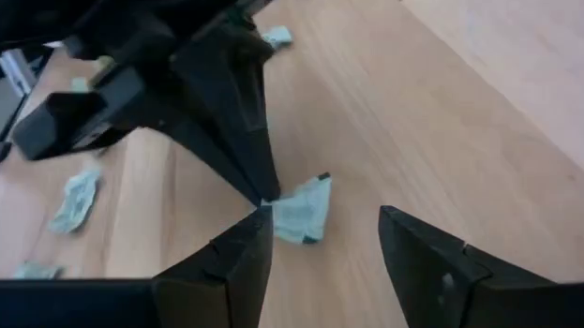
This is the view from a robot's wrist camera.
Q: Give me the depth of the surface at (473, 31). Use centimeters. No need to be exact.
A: 17 centimeters
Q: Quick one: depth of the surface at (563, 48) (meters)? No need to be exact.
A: 0.15 meters
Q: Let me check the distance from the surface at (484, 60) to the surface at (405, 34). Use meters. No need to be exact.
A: 0.05 meters
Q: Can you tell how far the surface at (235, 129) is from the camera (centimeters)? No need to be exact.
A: 14 centimeters
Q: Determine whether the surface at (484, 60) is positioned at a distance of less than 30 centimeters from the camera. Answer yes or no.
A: yes
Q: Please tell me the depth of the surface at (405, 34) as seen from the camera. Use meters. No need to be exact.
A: 0.19 meters
